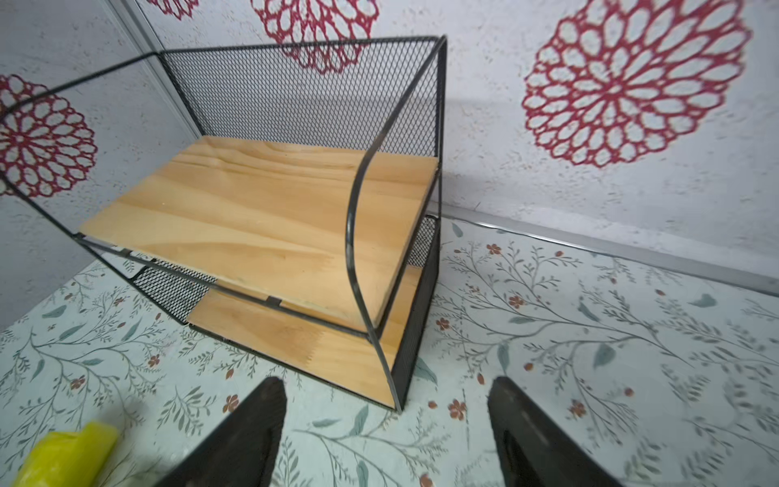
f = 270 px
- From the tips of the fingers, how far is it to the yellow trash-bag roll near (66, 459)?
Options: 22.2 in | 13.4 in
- 13.4 in
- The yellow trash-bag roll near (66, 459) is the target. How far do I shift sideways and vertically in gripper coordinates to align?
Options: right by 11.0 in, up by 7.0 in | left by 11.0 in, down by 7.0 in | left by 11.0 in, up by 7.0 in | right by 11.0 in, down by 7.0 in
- left by 11.0 in, down by 7.0 in
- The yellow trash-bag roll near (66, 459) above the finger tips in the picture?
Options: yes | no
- no
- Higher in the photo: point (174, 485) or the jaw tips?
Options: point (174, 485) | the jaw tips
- the jaw tips
